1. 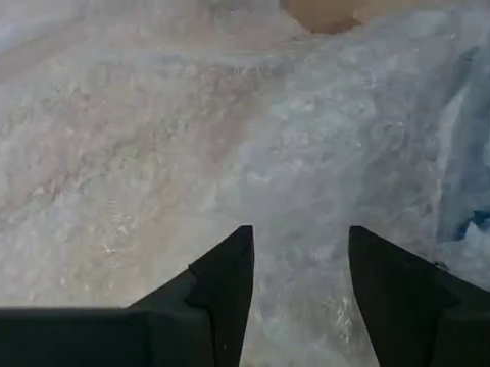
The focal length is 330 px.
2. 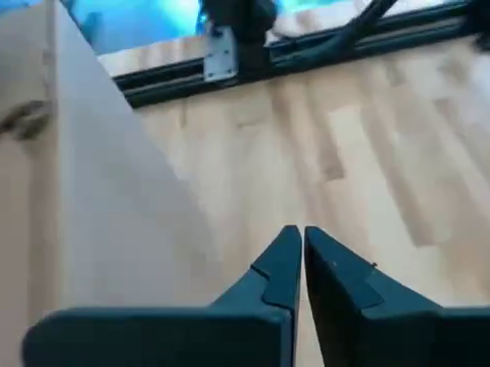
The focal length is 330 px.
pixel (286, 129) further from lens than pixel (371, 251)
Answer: Yes
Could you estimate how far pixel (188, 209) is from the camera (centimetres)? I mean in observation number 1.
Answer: 15.7
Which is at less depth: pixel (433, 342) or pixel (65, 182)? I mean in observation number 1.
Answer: pixel (433, 342)
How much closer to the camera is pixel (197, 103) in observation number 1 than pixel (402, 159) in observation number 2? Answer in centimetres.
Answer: 22.3
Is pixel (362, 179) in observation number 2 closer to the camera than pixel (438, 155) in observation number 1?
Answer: No
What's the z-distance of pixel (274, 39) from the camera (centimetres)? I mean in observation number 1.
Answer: 20.9
